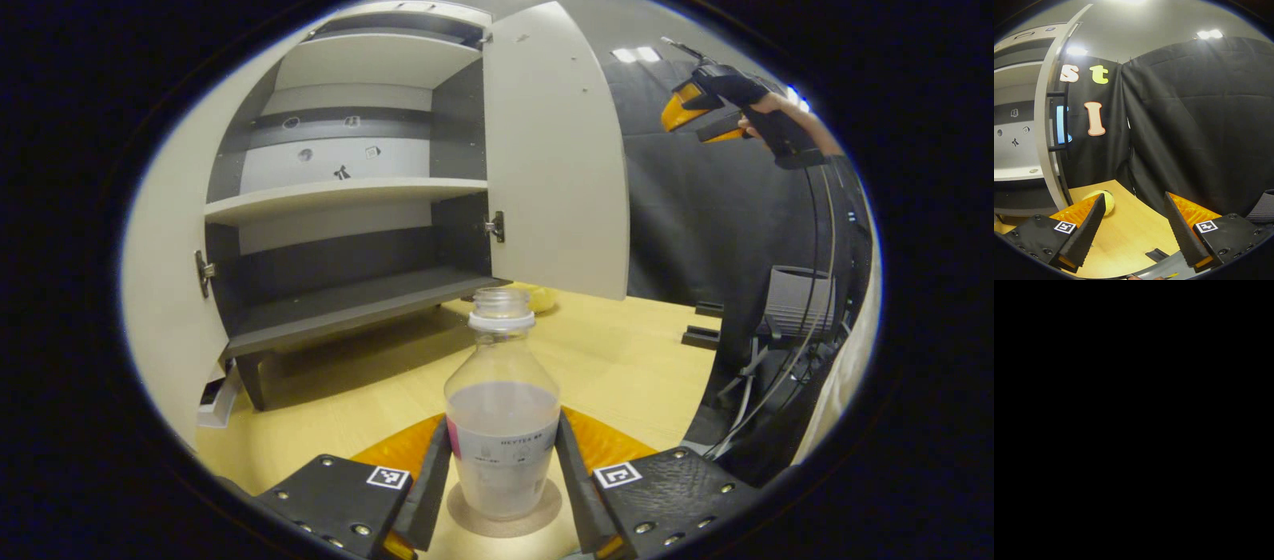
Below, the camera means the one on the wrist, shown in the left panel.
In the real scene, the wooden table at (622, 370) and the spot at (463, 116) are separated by 687 millimetres, point to point.
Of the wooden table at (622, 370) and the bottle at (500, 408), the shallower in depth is the bottle.
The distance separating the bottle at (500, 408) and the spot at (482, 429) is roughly 14 millimetres.
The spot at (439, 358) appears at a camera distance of 443 millimetres.
